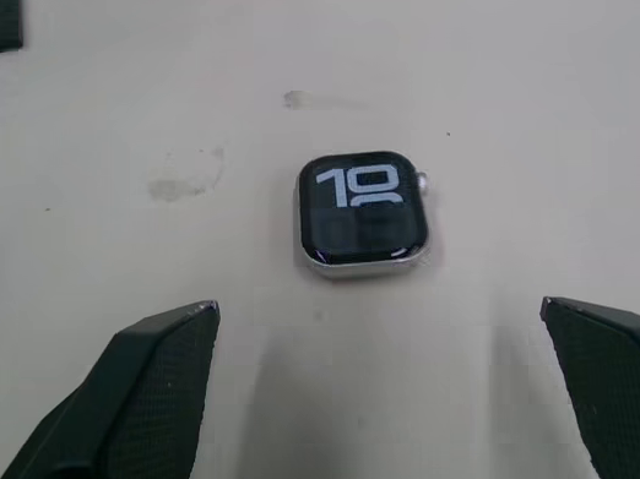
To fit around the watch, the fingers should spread 35 mm.
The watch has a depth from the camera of 133 mm.
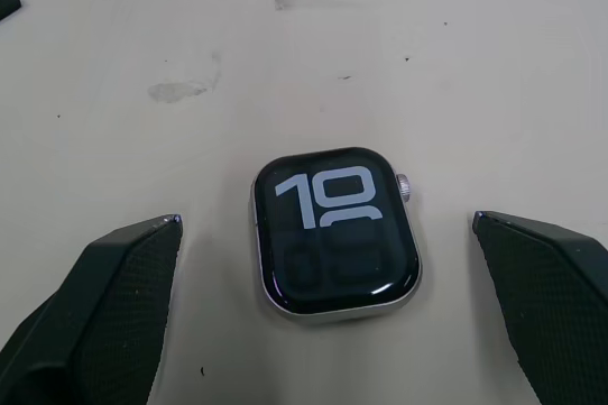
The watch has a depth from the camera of 97 mm.
